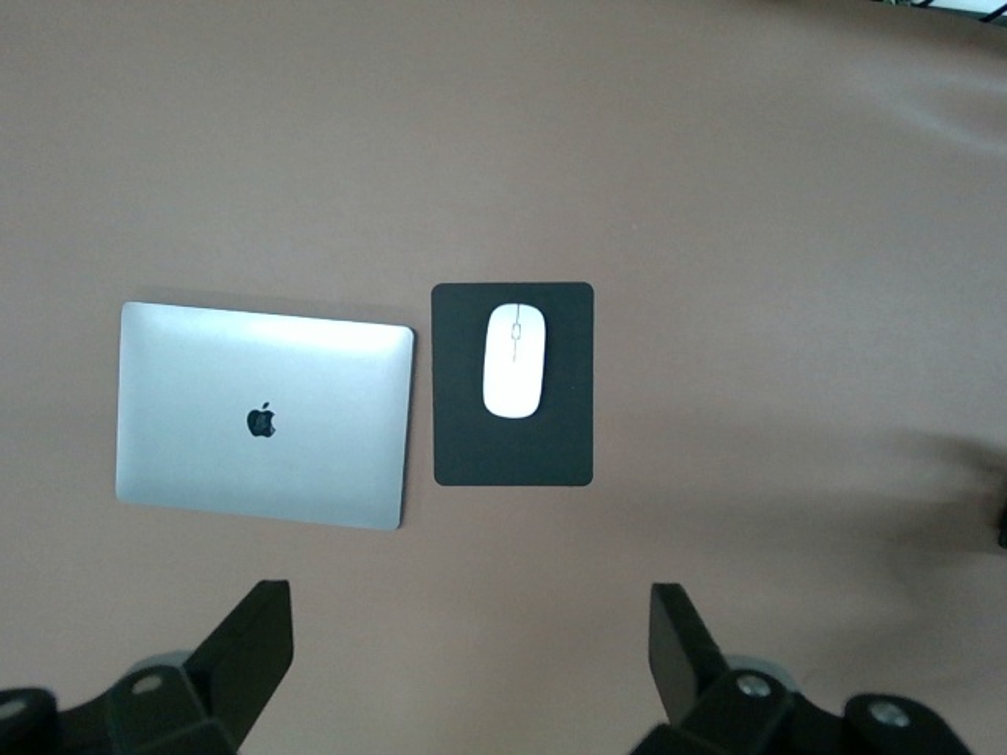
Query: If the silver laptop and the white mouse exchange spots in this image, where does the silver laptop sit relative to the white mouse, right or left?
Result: Right.
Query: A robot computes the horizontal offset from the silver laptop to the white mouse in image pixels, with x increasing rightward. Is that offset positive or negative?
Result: Positive.
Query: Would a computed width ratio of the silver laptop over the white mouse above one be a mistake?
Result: No.
